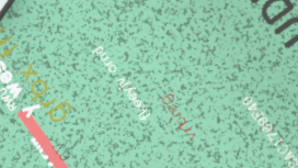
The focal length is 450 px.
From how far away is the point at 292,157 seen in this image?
0.311m

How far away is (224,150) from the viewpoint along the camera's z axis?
31.4cm

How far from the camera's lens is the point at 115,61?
32.4 centimetres

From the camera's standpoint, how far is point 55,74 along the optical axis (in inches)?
12.81

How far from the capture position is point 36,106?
0.324 meters

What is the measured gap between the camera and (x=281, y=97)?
1.033 ft

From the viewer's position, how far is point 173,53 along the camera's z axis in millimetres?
322
